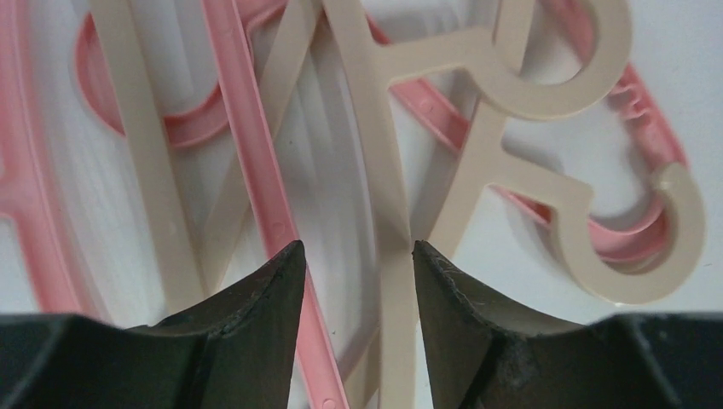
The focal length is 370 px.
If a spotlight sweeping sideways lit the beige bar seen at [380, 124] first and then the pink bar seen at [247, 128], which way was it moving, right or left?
left
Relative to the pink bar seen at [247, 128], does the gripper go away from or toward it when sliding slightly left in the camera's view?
toward
